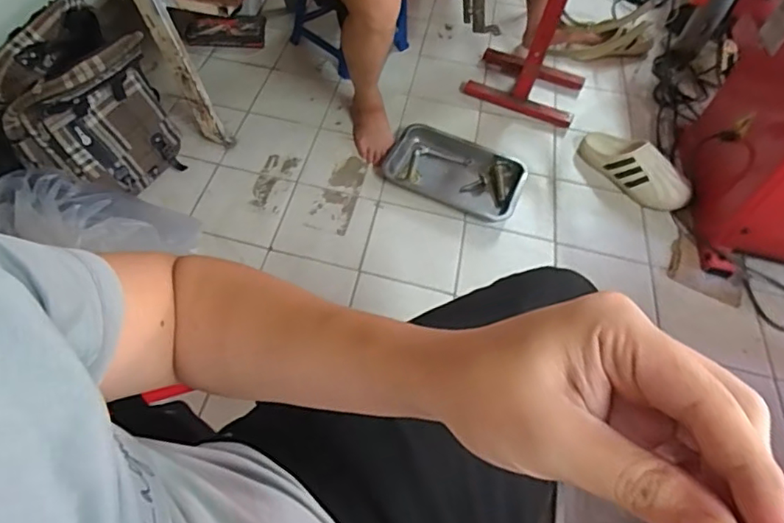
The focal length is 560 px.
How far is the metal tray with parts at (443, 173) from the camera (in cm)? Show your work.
Edge pixels: (392, 145), (518, 198)
Actual size across the view ≈ 33.2 cm
Size in pixels = √((518 - 392)² + (198 - 145)²) = 137 px
Depth = focal length × actual size / size in pixels = 560 × 33.2 / 137 = 135.7 cm
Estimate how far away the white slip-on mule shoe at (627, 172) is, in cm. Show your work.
Edge pixels: (590, 132), (685, 206)
Actual size across the view ≈ 28.6 cm
Size in pixels = √((685 - 590)² + (206 - 132)²) = 120 px
Depth = focal length × actual size / size in pixels = 560 × 28.6 / 120 = 133.5 cm
